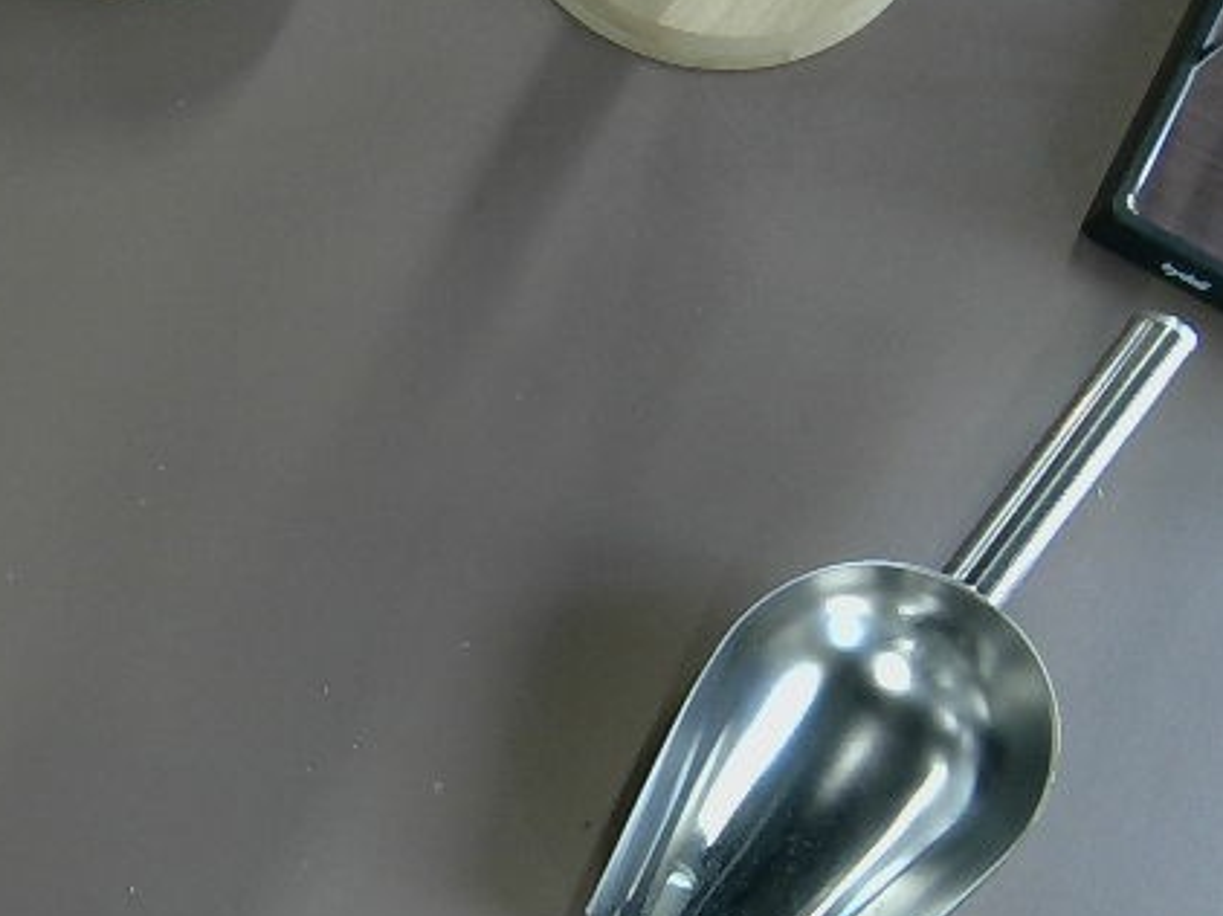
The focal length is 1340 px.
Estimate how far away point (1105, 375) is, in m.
0.366
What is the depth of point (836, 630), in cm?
37.7
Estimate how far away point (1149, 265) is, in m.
0.424
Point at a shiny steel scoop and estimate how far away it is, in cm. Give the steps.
Location: (830, 804)
Endpoints: (816, 571), (1041, 797)
Span in pixels = √((1041 - 816)² + (797 - 571)²) = 319 px
Real span ≈ 8.6 cm
Distance from the camera = focal length × real span / span in pixels = 1340 × 8.6 / 319 = 36.1 cm
